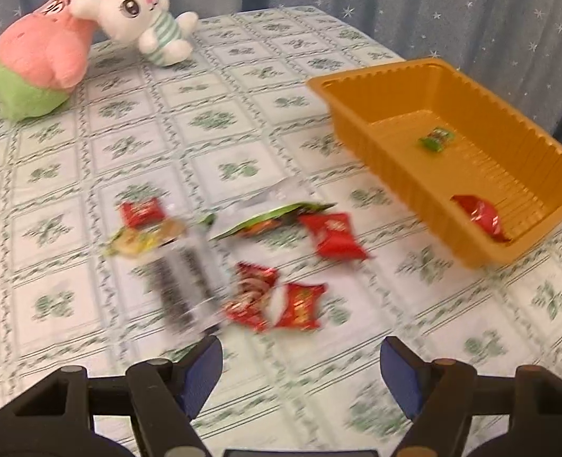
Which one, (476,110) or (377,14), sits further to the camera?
(377,14)

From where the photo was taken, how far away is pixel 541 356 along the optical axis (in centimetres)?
26.6

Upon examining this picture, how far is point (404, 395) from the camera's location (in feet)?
0.33

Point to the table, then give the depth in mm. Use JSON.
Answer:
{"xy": [19, 229], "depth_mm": 336}

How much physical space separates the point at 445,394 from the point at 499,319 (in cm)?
26.2

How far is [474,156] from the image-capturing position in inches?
17.00

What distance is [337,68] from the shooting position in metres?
0.55

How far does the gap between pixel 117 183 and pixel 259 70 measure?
27.1cm

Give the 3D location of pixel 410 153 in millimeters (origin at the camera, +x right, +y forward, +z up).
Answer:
(145, 425, 86)

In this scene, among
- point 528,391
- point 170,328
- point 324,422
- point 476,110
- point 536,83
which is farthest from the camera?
point 536,83

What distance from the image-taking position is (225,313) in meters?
0.27

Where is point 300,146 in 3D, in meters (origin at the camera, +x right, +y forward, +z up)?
(0.021, 0.423, 0.089)

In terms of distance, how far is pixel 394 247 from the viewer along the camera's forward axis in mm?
336

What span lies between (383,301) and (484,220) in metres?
0.12

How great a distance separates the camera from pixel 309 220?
33.5cm

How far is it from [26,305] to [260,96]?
358mm

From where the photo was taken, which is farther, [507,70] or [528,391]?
[507,70]

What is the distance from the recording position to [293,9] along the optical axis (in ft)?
2.40
